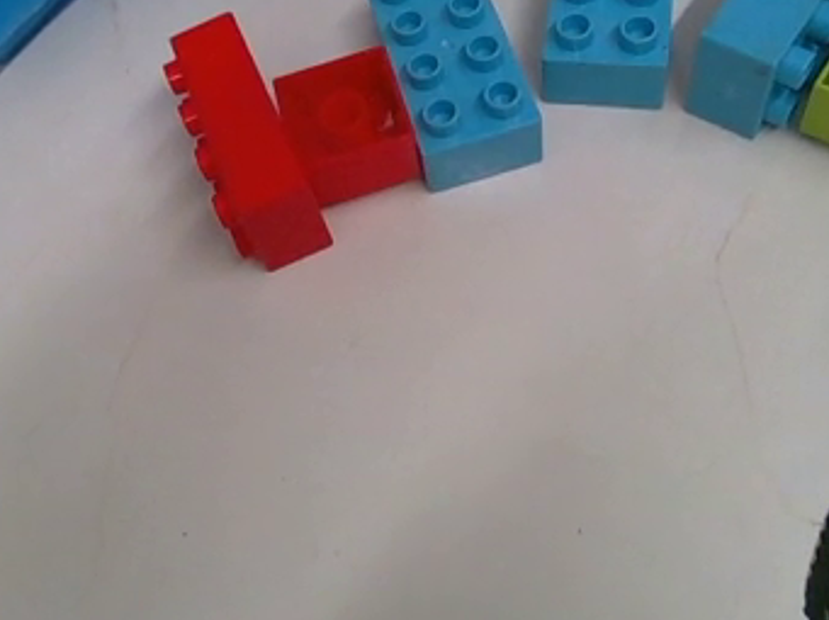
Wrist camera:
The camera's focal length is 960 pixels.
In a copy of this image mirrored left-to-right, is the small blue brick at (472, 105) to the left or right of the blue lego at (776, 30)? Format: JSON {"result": "right"}
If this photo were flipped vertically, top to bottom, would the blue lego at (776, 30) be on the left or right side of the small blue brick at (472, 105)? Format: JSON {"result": "right"}
